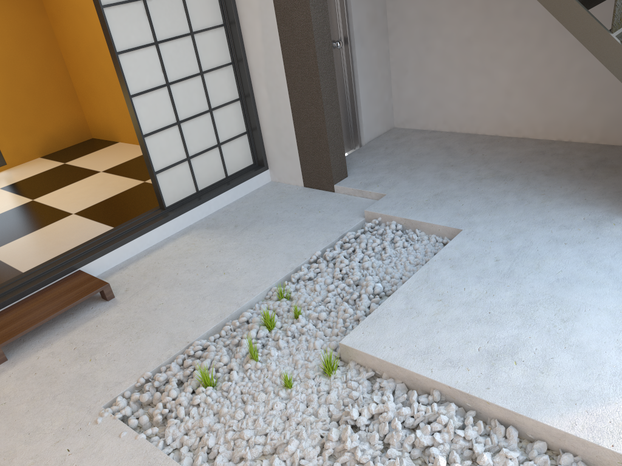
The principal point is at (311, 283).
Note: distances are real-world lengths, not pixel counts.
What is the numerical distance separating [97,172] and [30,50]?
5.31 feet

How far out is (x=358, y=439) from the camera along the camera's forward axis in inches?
81.2

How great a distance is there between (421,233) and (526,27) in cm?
183

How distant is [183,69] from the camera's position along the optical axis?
3687 mm

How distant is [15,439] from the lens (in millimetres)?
2281

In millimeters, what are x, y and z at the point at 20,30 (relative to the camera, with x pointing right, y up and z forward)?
(-2846, 2491, 5262)

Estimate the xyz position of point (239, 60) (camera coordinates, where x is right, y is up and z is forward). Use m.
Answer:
(-0.53, 1.65, 3.95)

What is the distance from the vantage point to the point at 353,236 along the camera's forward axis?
335 centimetres

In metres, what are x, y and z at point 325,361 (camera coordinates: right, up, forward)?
(0.06, -0.34, 2.35)

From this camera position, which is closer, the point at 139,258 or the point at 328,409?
the point at 328,409

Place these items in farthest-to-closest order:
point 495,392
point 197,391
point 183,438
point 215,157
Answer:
point 215,157, point 197,391, point 183,438, point 495,392

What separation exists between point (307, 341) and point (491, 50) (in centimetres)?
290

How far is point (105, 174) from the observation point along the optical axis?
484 centimetres

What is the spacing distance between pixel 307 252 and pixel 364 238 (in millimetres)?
363

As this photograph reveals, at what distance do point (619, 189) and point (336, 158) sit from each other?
6.09 feet

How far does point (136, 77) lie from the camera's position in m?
3.44

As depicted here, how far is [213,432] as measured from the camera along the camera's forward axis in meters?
2.19

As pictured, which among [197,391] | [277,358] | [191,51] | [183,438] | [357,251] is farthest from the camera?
[191,51]

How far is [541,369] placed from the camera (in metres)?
2.09

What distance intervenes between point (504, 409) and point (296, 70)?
272 cm

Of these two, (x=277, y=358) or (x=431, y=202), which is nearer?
(x=277, y=358)

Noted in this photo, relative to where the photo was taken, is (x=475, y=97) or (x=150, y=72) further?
(x=475, y=97)

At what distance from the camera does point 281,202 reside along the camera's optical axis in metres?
4.02
